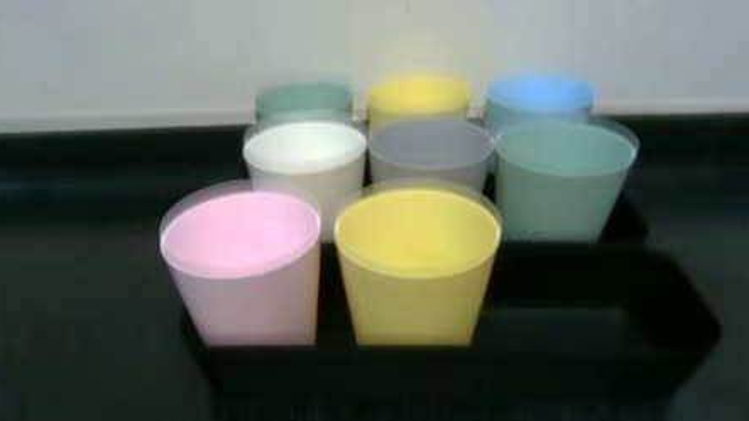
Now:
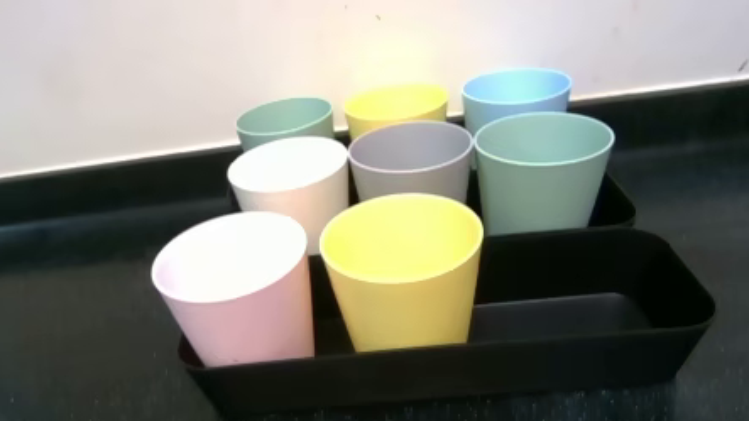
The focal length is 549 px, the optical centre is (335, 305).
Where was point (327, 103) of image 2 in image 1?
[347, 91]
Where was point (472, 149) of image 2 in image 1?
[493, 152]
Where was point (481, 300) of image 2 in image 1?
[489, 303]
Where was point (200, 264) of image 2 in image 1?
[211, 238]
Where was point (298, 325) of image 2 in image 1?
[303, 311]
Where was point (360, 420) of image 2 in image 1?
[356, 411]
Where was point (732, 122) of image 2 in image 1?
[747, 152]
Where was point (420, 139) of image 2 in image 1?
[440, 136]
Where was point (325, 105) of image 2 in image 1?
[345, 93]
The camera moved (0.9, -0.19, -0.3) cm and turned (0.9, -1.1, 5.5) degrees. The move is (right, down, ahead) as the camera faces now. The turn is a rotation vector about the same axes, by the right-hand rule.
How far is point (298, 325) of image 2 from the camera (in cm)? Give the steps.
Match in image 1: (303, 311)
Lens distortion: small
Corrected for the turn = (303, 311) rotated by (-0.9, 1.1, -5.5) degrees = (315, 322)
Parallax in x = 315 − 298 = 17 px
Pixels from centre = 315 − 335 = -20 px
Depth = (focal length × move right − pixels from centre × move ahead) / parallax = (549 × 0.9 − (-20) × (-0.3)) / 17 = (494.1 − 6) / 17 = 488.1 / 17 = 28.7 cm
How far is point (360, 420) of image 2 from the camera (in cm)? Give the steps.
Match in image 1: (356, 411)
Lens distortion: small
Corrected for the turn = (356, 411) rotated by (-0.9, 1.1, -5.5) degrees = (377, 417)
Parallax in x = 377 − 360 = 17 px
Pixels from centre = 377 − 335 = 42 px
Depth = (focal length × move right − pixels from centre × move ahead) / parallax = (549 × 0.9 − 42 × (-0.3)) / 17 = (494.1 − (-12.6)) / 17 = 506.7 / 17 = 29.8 cm
